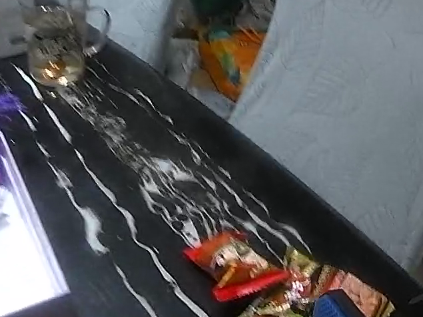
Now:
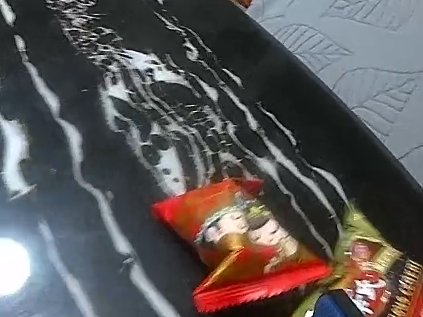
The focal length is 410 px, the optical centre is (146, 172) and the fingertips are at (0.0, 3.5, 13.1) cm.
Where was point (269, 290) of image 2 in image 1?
[253, 287]
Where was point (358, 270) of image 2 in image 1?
[293, 276]
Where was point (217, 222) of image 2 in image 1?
[221, 253]
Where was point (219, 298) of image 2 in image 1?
[227, 294]
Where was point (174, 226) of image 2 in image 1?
[196, 262]
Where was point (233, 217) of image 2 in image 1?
[230, 250]
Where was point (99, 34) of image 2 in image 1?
[133, 148]
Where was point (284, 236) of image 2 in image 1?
[260, 258]
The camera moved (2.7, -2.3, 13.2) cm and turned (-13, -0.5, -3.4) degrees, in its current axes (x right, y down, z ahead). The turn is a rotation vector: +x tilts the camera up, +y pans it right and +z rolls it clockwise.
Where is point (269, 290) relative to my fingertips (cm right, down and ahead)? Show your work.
Same point in image 1: (253, 287)
Lens distortion: large, but it mostly cancels out here
Without the rotation = (253, 287) rotated by (13, 0.5, 3.4) degrees = (249, 197)
Parallax in y = 197 − 290 = -93 px
Pixels from centre = 197 − 172 = 25 px
Depth = (focal length × move down − pixels from centre × move ahead) / parallax = (410 × (-2.3) − 25 × 13.2) / (-93) = (-943 − 330) / (-93) = -1273 / (-93) = 13.7 cm
Right of the camera ≈ 4.4 cm
Down from the camera ≈ 4.2 cm
Offset = (right, down, depth) − fingertips = (4.4, 4.2, 13.7) − (0.0, 3.5, 13.1) = (4.4, 0.7, 0.6) cm
Would the fingertips close on that exact spot? maybe
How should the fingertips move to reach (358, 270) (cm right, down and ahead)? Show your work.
Same point in image 1: (293, 276)
Lens distortion: large, but it mostly cancels out here
Without the rotation = (293, 276) rotated by (13, 0.5, 3.4) degrees = (289, 189)
Parallax in y = 189 − 270 = -81 px
Pixels from centre = 189 − 172 = 17 px
Depth = (focal length × move down − pixels from centre × move ahead) / parallax = (410 × (-2.3) − 17 × 13.2) / (-81) = (-943 − 224.4) / (-81) = -1167.4 / (-81) = 14.4 cm
Right of the camera ≈ 8.5 cm
Down from the camera ≈ 3.9 cm
Offset = (right, down, depth) − fingertips = (8.5, 3.9, 14.4) − (0.0, 3.5, 13.1) = (8.5, 0.4, 1.3) cm
Would the fingertips close on that exact spot? no
